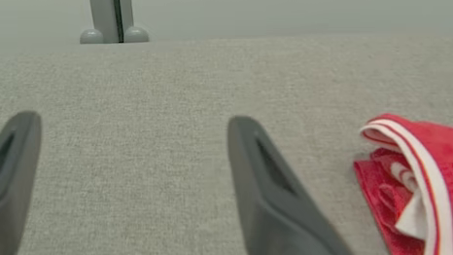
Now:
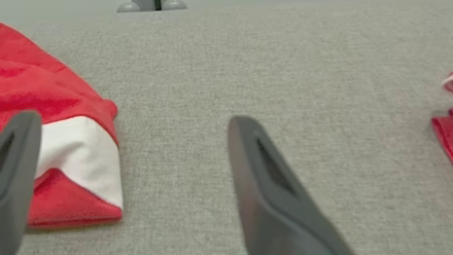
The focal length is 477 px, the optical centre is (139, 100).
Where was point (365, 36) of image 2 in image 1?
[303, 76]
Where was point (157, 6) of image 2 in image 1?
[120, 33]
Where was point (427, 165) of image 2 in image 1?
[346, 208]
